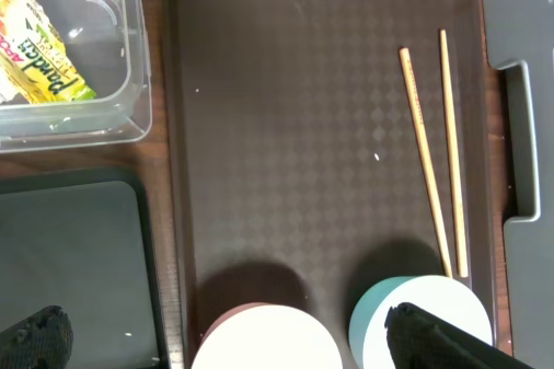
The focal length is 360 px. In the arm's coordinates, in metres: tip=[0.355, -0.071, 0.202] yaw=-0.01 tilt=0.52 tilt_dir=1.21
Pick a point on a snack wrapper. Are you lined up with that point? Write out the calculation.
Snack wrapper: pixel (10, 22)
Where the gripper would land: (176, 245)
Offset right in the picture ~ -0.118 m
Offset up in the picture ~ 0.157 m
Picture right, in the arm's axes = (cos(yaw), sin(yaw)) = (cos(-0.01), sin(-0.01)) = (1.000, -0.010)
Picture up, in the arm's axes = (-sin(yaw), cos(yaw)) = (0.010, 1.000)
Move = offset right * picture right + offset up * picture up = -0.118 * (1.000, -0.010) + 0.157 * (0.010, 1.000) = (-0.116, 0.158) m
New position = tip + move = (0.355, -0.071) + (-0.116, 0.158) = (0.239, 0.087) m
Length of the move = sqrt((-0.116)**2 + 0.158**2) = 0.196 m
Lined up (within 0.02 m)? 0.196 >= 0.02, so no
